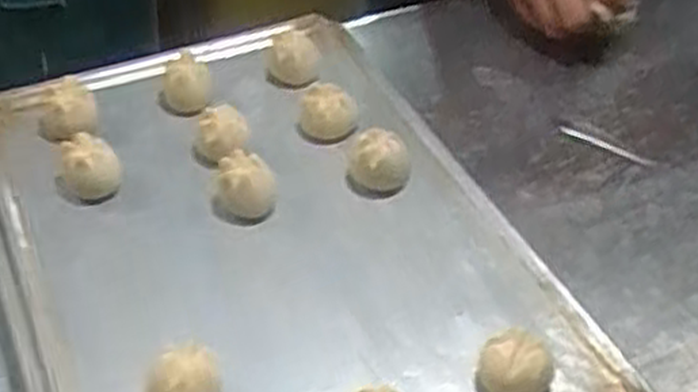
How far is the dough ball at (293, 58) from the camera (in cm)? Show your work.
Edge pixels: (293, 28), (293, 88)
Physical size ≈ 5.2 cm
Size in pixels = 88 − 28 = 60 px
Focal length ≈ 880 px
Distance from the camera = focal length × physical size ÷ size in pixels = 880 × 5.2 ÷ 60 = 76.3 cm
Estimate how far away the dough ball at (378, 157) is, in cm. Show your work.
Edge pixels: (379, 127), (379, 196)
Physical size ≈ 5.0 cm
Size in pixels = 196 − 127 = 69 px
Distance from the camera = focal length × physical size ÷ size in pixels = 880 × 5.0 ÷ 69 = 63.8 cm
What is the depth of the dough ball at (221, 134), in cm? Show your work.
Edge pixels: (215, 105), (215, 164)
Physical size ≈ 4.6 cm
Size in pixels = 164 − 105 = 59 px
Distance from the camera = focal length × physical size ÷ size in pixels = 880 × 4.6 ÷ 59 = 68.6 cm
